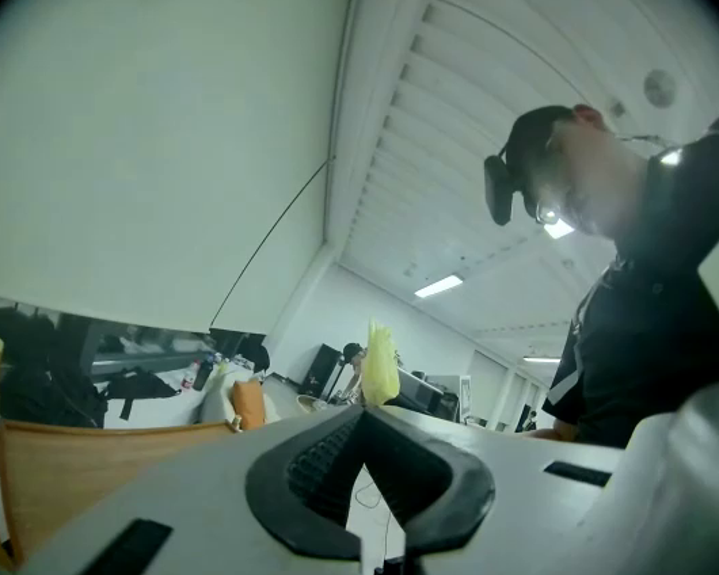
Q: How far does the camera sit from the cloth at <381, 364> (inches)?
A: 7
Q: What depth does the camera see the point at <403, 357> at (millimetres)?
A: 4017
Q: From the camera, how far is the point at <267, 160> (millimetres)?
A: 1015
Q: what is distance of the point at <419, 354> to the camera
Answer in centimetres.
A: 411
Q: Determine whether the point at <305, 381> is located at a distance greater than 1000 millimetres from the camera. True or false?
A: true
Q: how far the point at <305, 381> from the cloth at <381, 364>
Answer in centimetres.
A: 379
